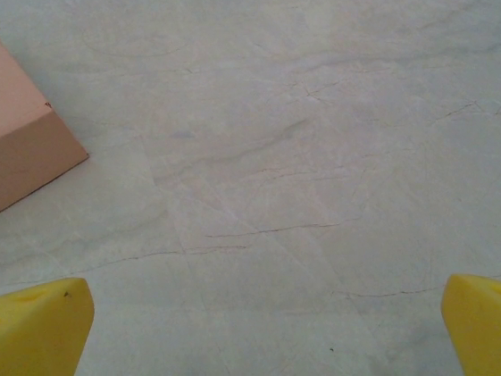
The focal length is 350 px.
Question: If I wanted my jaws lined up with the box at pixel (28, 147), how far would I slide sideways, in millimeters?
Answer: Left: 120 millimeters

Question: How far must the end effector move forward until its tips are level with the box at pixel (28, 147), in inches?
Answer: 3.7 inches

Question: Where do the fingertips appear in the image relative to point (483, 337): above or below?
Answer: Above

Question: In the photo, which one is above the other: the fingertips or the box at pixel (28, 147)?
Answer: The box at pixel (28, 147)

